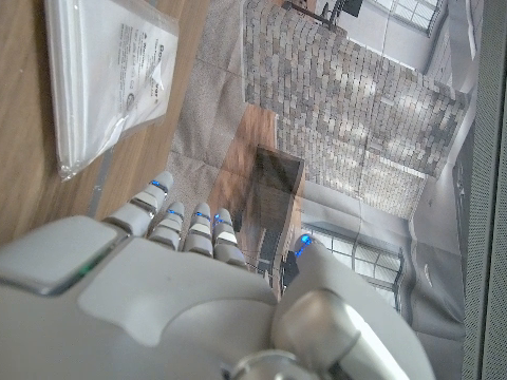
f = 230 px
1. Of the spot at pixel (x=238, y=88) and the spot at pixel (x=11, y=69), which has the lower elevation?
spot at pixel (x=11, y=69)
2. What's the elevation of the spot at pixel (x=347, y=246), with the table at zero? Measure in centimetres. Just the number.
46.6
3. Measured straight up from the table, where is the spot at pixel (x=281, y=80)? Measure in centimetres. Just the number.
21.3
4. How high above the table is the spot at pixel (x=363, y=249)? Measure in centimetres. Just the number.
50.6
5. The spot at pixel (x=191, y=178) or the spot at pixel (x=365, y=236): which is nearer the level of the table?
spot at pixel (x=191, y=178)
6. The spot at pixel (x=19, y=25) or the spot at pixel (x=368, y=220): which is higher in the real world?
spot at pixel (x=368, y=220)
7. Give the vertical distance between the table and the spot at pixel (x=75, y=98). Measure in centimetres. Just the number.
1.6
